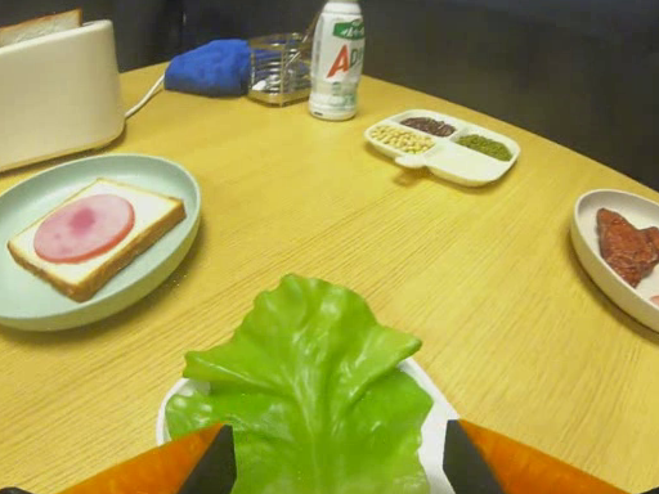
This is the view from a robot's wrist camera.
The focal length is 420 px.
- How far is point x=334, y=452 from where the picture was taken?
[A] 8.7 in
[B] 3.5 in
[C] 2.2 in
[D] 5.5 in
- D
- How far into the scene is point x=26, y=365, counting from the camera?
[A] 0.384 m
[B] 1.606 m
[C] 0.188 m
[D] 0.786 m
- C
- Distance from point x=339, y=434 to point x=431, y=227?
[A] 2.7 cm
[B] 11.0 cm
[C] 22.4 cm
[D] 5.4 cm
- C
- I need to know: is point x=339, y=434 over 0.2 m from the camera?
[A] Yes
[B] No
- B
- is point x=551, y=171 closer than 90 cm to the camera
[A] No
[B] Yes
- B
